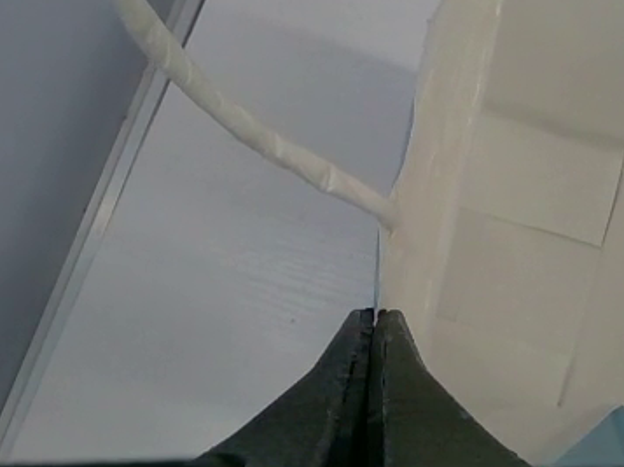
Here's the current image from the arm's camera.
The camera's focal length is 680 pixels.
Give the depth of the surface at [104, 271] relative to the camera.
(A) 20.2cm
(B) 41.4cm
B
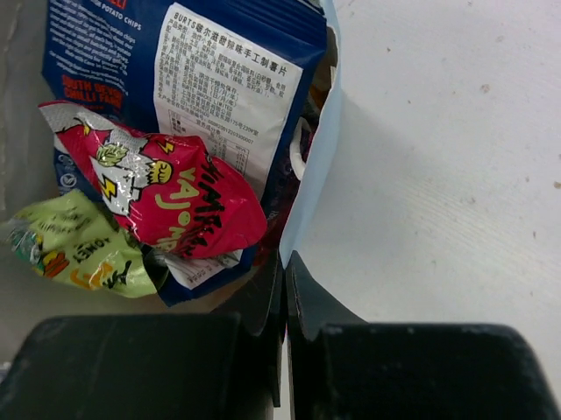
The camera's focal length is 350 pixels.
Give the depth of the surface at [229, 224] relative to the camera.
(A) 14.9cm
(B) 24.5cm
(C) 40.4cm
A
